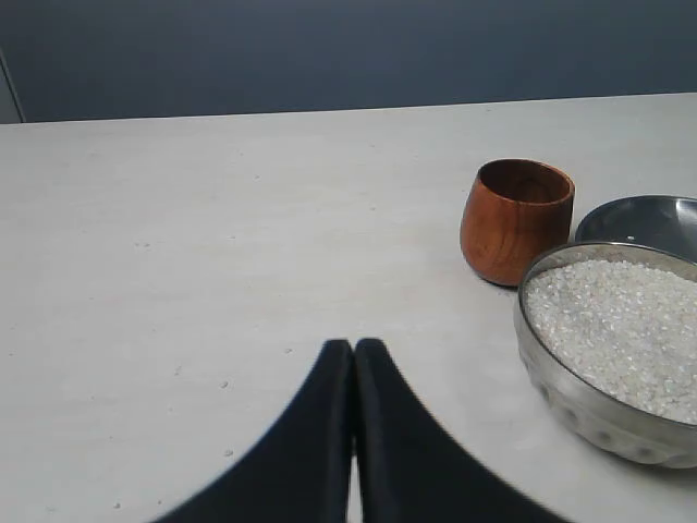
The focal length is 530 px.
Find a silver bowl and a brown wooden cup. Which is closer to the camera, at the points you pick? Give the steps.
Silver bowl: pixel (647, 438), depth ≈ 24.0 cm
Brown wooden cup: pixel (518, 207), depth ≈ 35.2 cm
Depths: 24.0 < 35.2
Answer: silver bowl
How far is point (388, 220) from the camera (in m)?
0.47
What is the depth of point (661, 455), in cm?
25.0
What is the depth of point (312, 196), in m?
0.50
